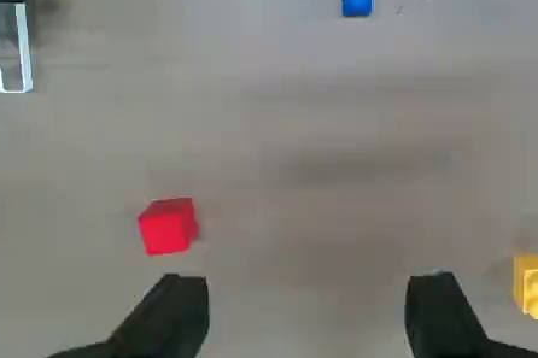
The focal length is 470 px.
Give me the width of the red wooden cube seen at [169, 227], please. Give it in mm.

64

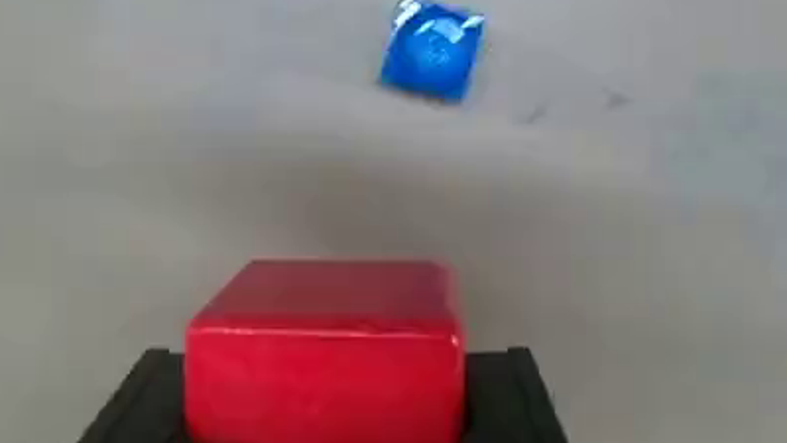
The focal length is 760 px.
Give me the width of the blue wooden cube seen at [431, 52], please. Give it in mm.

31

